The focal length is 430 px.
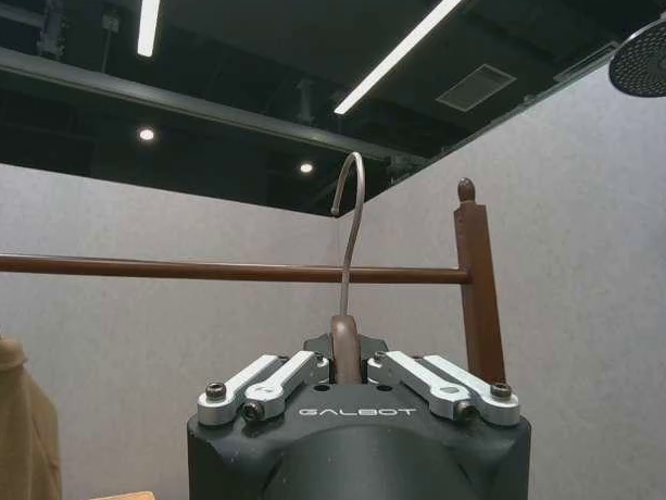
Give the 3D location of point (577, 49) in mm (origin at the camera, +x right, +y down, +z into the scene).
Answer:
(2103, -1728, 3686)

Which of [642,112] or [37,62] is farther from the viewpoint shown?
[37,62]

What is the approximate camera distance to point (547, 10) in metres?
3.297

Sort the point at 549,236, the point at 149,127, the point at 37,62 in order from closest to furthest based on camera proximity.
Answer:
1. the point at 549,236
2. the point at 37,62
3. the point at 149,127

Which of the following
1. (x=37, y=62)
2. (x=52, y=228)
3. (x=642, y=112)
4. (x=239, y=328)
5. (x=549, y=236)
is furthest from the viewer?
(x=37, y=62)

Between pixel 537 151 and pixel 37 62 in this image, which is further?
pixel 37 62

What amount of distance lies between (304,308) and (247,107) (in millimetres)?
3325

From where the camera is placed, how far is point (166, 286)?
7.433ft

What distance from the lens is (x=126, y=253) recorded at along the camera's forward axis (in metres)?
2.188

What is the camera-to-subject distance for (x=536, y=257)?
154.2 cm

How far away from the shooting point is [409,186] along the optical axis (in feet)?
7.178

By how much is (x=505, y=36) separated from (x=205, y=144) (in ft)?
13.387

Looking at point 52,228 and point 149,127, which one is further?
point 149,127

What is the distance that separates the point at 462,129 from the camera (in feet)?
16.363

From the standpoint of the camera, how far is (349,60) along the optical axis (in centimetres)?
378.8

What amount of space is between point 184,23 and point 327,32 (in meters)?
1.152

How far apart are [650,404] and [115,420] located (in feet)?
7.043

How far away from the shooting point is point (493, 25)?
3.459m

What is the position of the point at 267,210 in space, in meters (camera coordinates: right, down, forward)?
(-0.396, -0.241, 2.583)

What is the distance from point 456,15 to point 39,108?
4.882m

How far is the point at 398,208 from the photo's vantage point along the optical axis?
231.9cm

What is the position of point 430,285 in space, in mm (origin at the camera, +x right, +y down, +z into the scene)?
(458, 166, 2009)

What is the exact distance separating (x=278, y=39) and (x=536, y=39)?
215.8 cm
